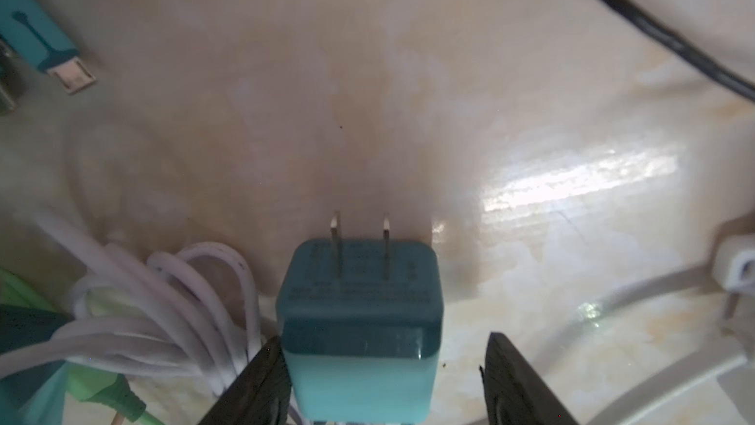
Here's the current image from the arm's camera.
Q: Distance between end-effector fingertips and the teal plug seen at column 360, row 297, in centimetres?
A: 3 cm
